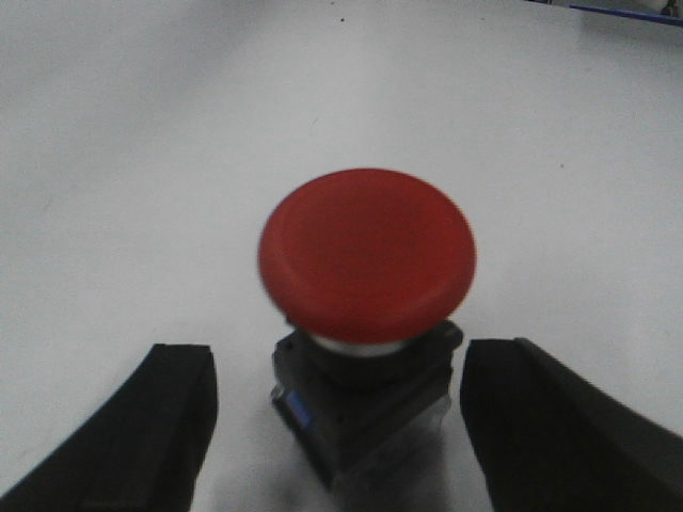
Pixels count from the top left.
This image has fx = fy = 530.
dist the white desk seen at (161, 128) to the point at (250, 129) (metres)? ~0.037 metres
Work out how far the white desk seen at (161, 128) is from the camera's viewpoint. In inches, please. ~8.8 inches
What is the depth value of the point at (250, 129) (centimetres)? ~22.5 centimetres
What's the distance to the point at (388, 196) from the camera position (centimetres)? ~9.7 centimetres
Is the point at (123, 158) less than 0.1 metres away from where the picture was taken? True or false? False
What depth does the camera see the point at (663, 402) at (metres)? ~0.144 metres
